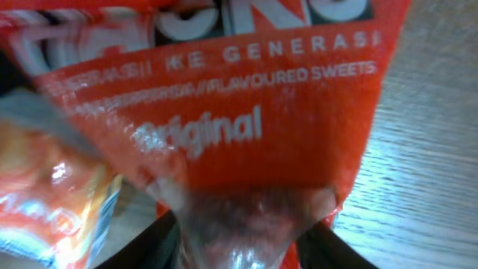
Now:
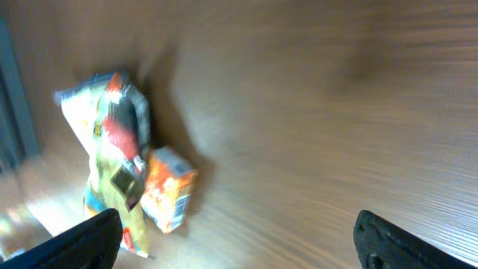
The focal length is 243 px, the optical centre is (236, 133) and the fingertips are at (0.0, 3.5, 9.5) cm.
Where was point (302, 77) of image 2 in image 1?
out of view
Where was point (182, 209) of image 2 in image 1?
[110, 216]
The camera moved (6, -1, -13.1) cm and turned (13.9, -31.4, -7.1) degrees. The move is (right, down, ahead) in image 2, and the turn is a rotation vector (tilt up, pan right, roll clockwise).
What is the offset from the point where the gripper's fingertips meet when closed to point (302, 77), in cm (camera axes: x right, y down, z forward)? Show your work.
Match in image 1: out of view, so can't triangulate
Depth ≈ 15.5 cm
Right of the camera = (x - centre x) * depth / focal length = (302 - 236) * 15.5 / 243 = 4.2 cm
Down from the camera = (y - centre y) * depth / focal length = (77 - 133) * 15.5 / 243 = -3.6 cm
From the fingertips = (right, down, depth) - fingertips = (4.2, -3.6, 15.5) - (0.0, 3.5, 9.5) = (4.2, -7.1, 6.0) cm
Between the fingers? no
